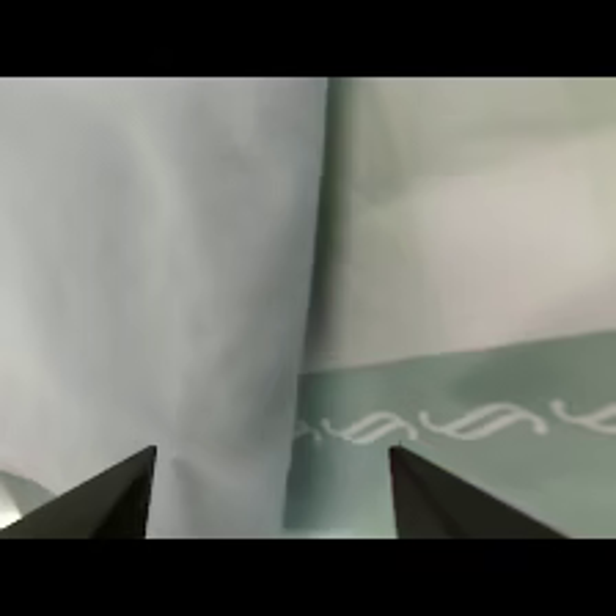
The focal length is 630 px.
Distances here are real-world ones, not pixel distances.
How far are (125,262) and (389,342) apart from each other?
0.359 feet

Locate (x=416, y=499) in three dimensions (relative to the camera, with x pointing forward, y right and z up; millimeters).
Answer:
(171, 41, -43)

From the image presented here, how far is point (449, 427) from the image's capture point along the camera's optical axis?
17.2 centimetres

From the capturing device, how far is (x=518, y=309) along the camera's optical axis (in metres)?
0.147

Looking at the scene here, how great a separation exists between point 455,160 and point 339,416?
0.086 m

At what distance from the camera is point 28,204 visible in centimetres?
25.2

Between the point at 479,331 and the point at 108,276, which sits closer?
the point at 479,331

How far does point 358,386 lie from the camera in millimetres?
188

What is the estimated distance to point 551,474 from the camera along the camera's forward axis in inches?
6.13

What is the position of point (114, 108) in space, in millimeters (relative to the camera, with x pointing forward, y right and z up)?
(211, -51, 78)

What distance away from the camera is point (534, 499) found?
16.1 cm

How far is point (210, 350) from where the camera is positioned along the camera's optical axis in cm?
21.7

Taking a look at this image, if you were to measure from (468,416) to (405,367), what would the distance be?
21 mm

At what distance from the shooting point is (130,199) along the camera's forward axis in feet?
0.730

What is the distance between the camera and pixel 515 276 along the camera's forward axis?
0.474 feet

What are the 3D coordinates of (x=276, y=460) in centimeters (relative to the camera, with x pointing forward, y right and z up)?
(22.3, 0.3, -4.2)

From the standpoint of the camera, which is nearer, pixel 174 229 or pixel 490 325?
pixel 490 325

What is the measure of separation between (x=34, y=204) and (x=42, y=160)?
19 millimetres

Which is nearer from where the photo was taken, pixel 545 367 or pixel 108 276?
pixel 545 367

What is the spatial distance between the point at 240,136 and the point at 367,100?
0.042m

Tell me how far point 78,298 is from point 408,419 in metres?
0.144
